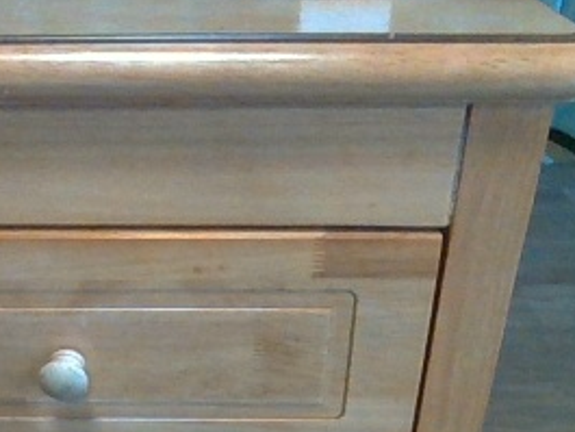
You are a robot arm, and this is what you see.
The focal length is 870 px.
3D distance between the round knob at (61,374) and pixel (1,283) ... 5.5 cm
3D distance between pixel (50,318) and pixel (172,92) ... 13.7 cm
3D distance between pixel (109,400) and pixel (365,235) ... 16.2 cm
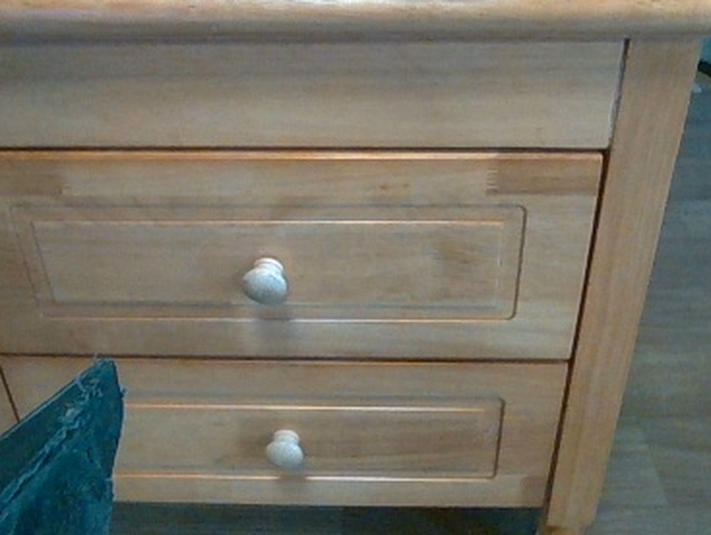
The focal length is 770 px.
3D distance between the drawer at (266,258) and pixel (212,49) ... 12.7 cm
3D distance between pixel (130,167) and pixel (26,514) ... 36.3 cm
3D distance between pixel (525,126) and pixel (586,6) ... 7.0 cm
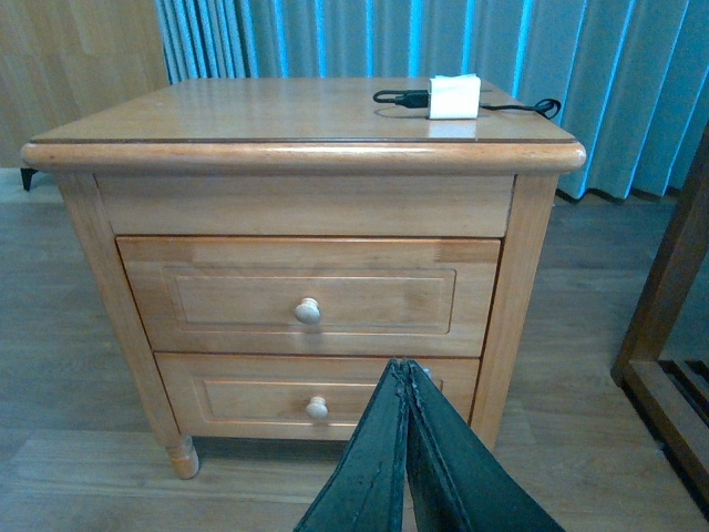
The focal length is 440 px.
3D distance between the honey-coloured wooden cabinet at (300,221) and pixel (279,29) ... 111.2 cm
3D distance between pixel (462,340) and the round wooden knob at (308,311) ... 16.8 cm
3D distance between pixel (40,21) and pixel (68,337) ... 102.0 cm
